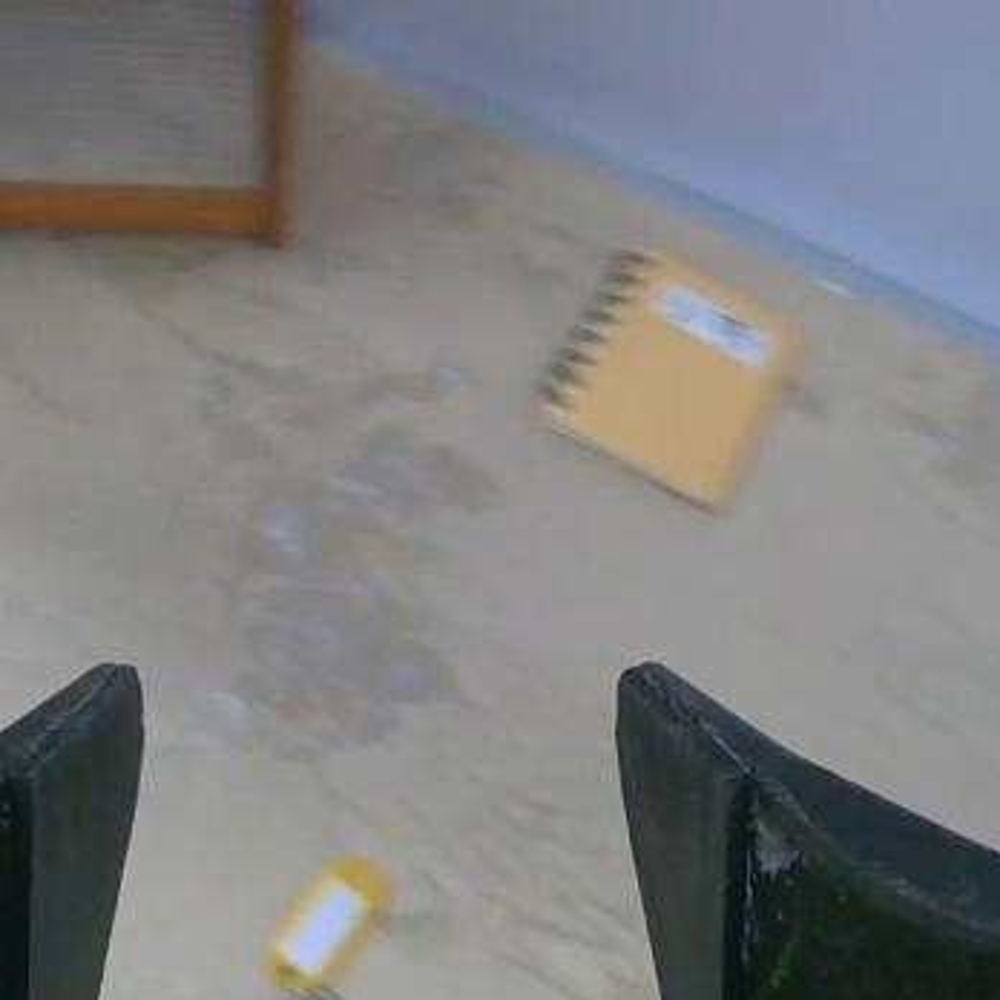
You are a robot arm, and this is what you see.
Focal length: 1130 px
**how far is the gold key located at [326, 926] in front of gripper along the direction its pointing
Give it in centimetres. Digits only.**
6.0

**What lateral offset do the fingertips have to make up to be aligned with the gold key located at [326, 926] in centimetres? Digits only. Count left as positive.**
+1.9

